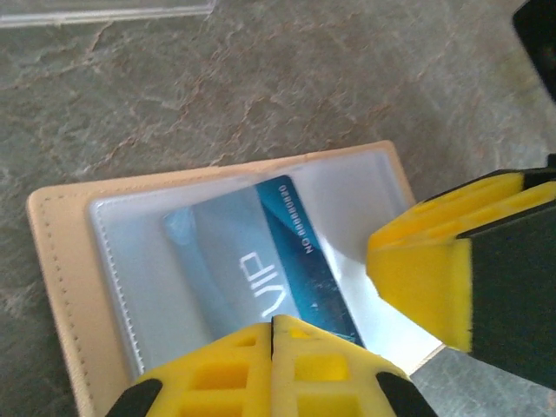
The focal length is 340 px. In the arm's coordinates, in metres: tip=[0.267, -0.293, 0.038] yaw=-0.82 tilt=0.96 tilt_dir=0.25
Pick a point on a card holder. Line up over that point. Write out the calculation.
Card holder: at (56, 261)
Spot straight below the gripper: (235, 336)
Offset right in the image ≈ -0.055 m
Offset up in the image ≈ 0.020 m
Image right, in the arm's axes = (cos(yaw), sin(yaw)) = (cos(-0.82), sin(-0.82)) = (0.682, -0.731)
Image up, in the arm's axes = (-sin(yaw), cos(yaw)) = (0.731, 0.682)
Move = offset right × image right + offset up × image up = -0.055 × (0.682, -0.731) + 0.020 × (0.731, 0.682) = (-0.023, 0.054) m
Target = tip + move = (0.267, -0.293) + (-0.023, 0.054) = (0.244, -0.239) m
Distance to move = √((-0.023)² + 0.054²) = 0.059 m
Lined up before moving (within 0.02 m)? 0.059 ≥ 0.02, so no
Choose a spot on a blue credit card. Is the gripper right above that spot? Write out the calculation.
Blue credit card: at (261, 278)
Spot straight below the gripper: (235, 336)
Offset right in the image ≈ 0.006 m
Offset up in the image ≈ 0.019 m
Image right, in the arm's axes = (cos(yaw), sin(yaw)) = (cos(-0.82), sin(-0.82)) = (0.682, -0.731)
Image up, in the arm's axes = (-sin(yaw), cos(yaw)) = (0.731, 0.682)
Move = offset right × image right + offset up × image up = 0.006 × (0.682, -0.731) + 0.019 × (0.731, 0.682) = (0.018, 0.009) m
Target = tip + move = (0.267, -0.293) + (0.018, 0.009) = (0.285, -0.284) m
Distance to move = √(0.018² + 0.009²) = 0.02012 m
Lined up (within 0.02 m)? 0.02012 ≥ 0.02, so no
